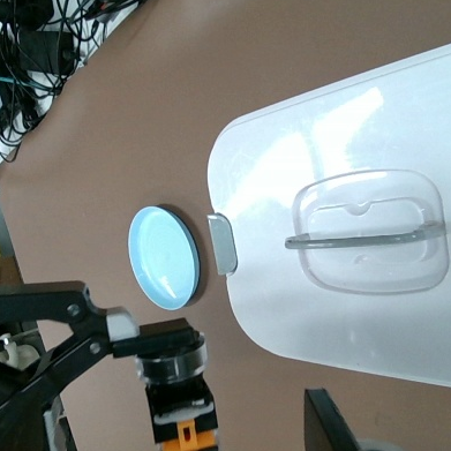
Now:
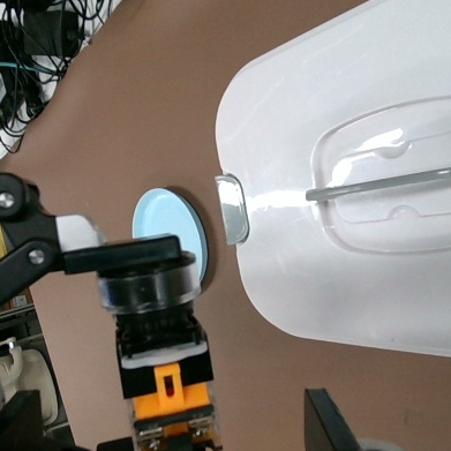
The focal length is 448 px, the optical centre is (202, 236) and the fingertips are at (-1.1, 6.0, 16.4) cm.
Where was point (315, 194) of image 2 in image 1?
[293, 244]
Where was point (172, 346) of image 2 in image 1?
[189, 406]
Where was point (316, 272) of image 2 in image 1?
[295, 304]
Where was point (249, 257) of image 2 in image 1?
[237, 286]
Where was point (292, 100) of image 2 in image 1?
[275, 157]
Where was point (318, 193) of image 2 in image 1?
[296, 243]
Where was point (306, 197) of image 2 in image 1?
[286, 245]
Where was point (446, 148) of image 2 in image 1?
[400, 211]
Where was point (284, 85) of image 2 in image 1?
[268, 143]
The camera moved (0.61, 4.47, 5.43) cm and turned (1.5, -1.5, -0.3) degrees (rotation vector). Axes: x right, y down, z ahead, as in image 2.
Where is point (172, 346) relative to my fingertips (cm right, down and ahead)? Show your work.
In image 1: (189, 406)
Lens distortion: small
Without the rotation = (189, 406) rotated by (-1.5, 1.5, 0.3) degrees = (200, 419)
Parallax in y = 419 - 346 = 73 px
Pixels from centre = 419 - 236 = 183 px
Depth = (focal length * move down - pixels from centre * move ahead) / parallax = (448 * 4.47 - 183 * 5.43) / 73 = (2002.56 - 993.69) / 73 = 1008.87 / 73 = 13.8 cm
Right of the camera = (x - centre x) * depth / focal length = (172 - 202) * 13.8 / 448 = -0.9 cm
Down from the camera = (y - centre y) * depth / focal length = (346 - 236) * 13.8 / 448 = 3.4 cm
Offset = (right, down, depth) - fingertips = (-0.9, 3.4, 13.8) - (-1.1, 6.0, 16.4) = (0.2, -2.6, -2.6) cm
Would closing now pinch that exact spot? no
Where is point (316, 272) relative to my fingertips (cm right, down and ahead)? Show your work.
In image 1: (295, 304)
Lens distortion: small
Without the rotation = (295, 304) rotated by (-1.5, 1.5, 0.3) degrees = (307, 317)
Parallax in y = 317 - 272 = 45 px
Pixels from centre = 317 - 236 = 81 px
Depth = (focal length * move down - pixels from centre * move ahead) / parallax = (448 * 4.47 - 81 * 5.43) / 45 = (2002.56 - 439.83) / 45 = 1562.73 / 45 = 34.7 cm
Right of the camera = (x - centre x) * depth / focal length = (316 - 202) * 34.7 / 448 = 8.8 cm
Down from the camera = (y - centre y) * depth / focal length = (272 - 236) * 34.7 / 448 = 2.8 cm
Offset = (right, down, depth) - fingertips = (8.8, 2.8, 34.7) - (-1.1, 6.0, 16.4) = (9.9, -3.2, 18.3) cm
Would closing now pinch that exact spot? no
